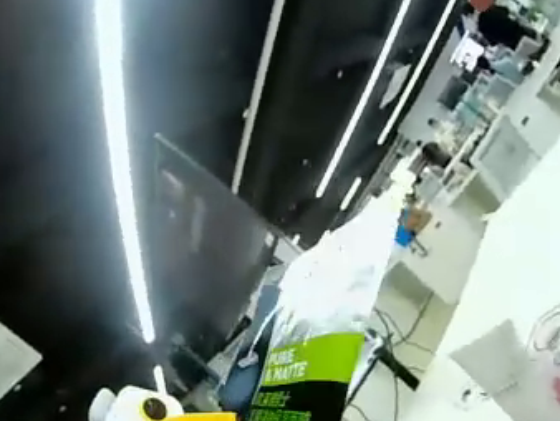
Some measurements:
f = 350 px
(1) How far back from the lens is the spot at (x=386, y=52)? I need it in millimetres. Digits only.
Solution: 4802
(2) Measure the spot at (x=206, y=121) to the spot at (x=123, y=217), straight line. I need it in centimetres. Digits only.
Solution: 124.3
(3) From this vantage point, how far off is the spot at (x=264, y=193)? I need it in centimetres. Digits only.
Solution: 484.6
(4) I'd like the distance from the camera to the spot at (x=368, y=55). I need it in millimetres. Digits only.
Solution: 4719
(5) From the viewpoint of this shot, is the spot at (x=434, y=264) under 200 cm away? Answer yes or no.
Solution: no
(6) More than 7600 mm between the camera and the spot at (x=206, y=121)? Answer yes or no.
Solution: no
